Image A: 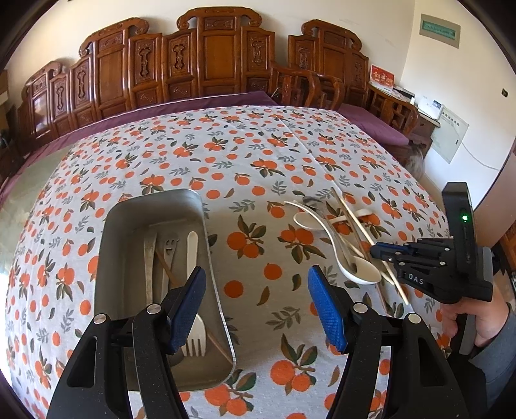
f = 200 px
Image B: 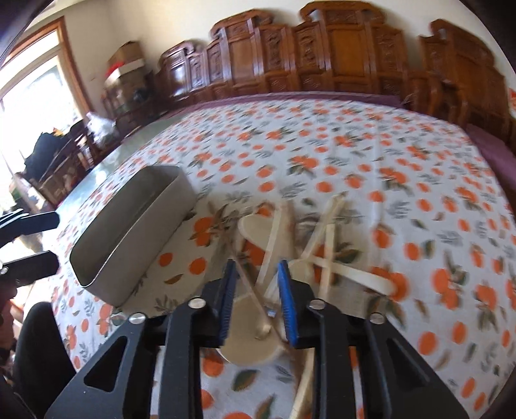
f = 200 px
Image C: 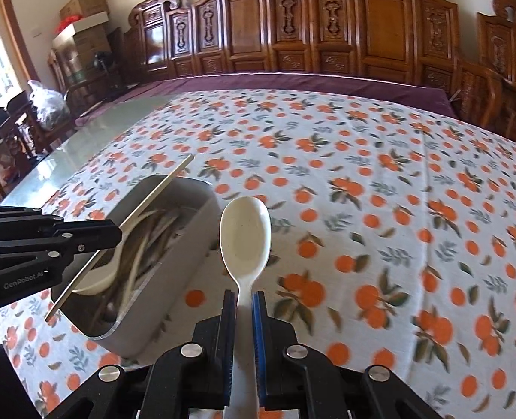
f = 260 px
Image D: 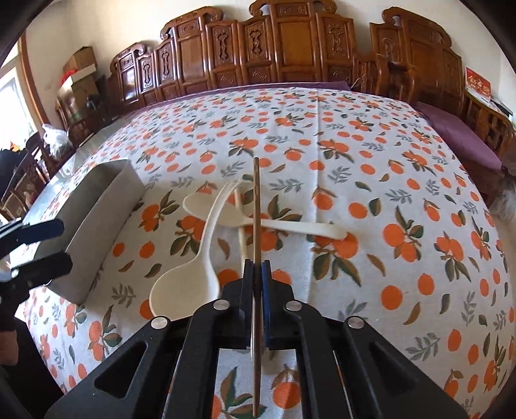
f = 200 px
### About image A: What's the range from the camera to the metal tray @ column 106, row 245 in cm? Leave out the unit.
17.2

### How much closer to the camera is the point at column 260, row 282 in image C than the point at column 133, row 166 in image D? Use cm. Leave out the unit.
7.3

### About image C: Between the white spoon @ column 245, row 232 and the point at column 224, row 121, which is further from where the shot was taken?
point at column 224, row 121

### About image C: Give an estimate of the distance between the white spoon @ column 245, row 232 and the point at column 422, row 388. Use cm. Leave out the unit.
19.8

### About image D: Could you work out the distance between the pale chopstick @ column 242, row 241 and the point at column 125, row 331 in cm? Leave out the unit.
14.5

